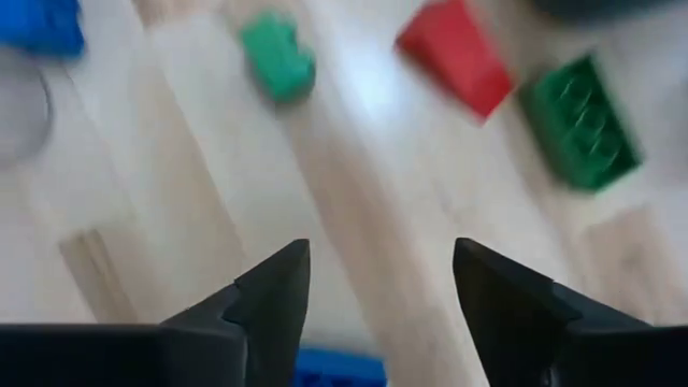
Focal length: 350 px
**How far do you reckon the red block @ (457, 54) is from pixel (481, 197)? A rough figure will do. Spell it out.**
seven centimetres

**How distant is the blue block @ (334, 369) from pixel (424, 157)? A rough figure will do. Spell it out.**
eleven centimetres

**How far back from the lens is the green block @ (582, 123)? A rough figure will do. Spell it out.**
seventeen centimetres

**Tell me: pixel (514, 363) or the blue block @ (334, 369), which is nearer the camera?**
pixel (514, 363)

